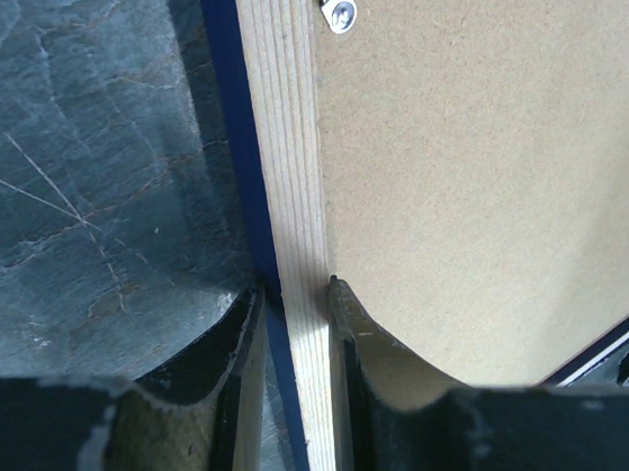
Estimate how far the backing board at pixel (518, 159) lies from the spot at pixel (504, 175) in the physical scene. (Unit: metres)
It comes to 0.008 m.

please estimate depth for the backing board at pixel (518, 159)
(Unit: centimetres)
17.7 cm, roughly.

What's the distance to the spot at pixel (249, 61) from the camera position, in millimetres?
93 mm from the camera.

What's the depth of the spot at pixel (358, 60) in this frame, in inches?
About 4.5 in from the camera.

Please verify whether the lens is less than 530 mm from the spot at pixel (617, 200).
Yes

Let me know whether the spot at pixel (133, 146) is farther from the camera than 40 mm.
Yes

